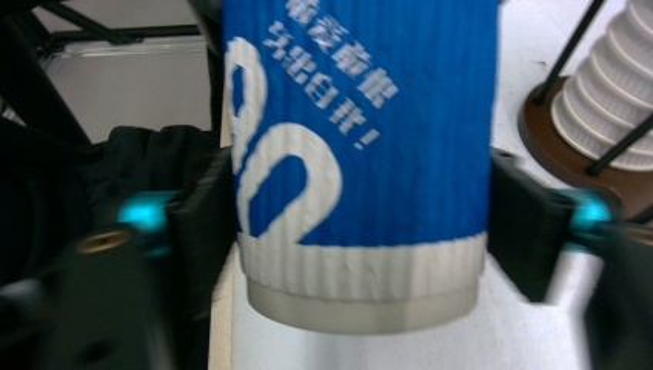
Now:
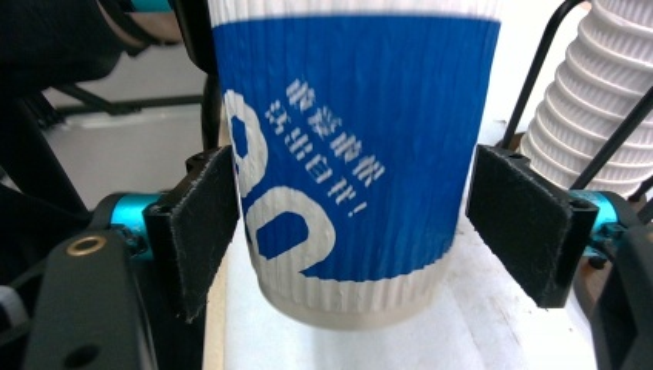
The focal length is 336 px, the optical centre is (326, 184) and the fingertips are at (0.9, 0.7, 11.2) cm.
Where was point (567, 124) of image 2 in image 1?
[611, 87]
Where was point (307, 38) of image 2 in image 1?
out of view
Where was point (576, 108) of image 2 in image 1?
[625, 72]
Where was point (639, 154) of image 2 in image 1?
out of view
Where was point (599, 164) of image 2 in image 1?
[638, 134]
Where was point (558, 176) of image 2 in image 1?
[589, 142]
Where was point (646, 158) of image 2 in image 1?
out of view
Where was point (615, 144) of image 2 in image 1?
out of view
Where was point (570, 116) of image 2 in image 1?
[617, 79]
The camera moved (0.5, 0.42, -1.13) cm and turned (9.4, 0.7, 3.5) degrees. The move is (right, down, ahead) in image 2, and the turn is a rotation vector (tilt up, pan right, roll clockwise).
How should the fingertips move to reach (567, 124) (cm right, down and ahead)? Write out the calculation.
In image 1: (611, 87)
Lens distortion: small
With the camera's turn undone = (611, 87) rotated by (-9.4, -0.7, -3.5) degrees = (589, 129)
Shift in x = 589 - 567 = 22 px
Pixels from centre = 589 - 326 = 263 px
Depth = (focal length * move right - pixels from centre * move ahead) / shift = (336 * 0.5 - 263 * (-1.13)) / 22 = (168 - (-297.19)) / 22 = 465.19 / 22 = 21.1 cm
Right of the camera ~ 15.3 cm
Down from the camera ~ -3.8 cm
Offset = (right, down, depth) - fingertips = (15.3, -3.8, 21.1) - (0.9, 0.7, 11.2) = (14.4, -4.5, 9.9) cm
Between the fingers? no
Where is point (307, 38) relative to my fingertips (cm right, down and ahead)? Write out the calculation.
In image 1: out of view, so can't triangulate
Estimated depth ~ 6.2 cm
Right of the camera = (x - centre x) * depth / focal length = (307 - 326) * 6.2 / 336 = -0.4 cm
Down from the camera = (y - centre y) * depth / focal length = (38 - 184) * 6.2 / 336 = -2.7 cm
Offset = (right, down, depth) - fingertips = (-0.4, -2.7, 6.2) - (0.9, 0.7, 11.2) = (-1.3, -3.4, -5.0) cm
Between the fingers? no
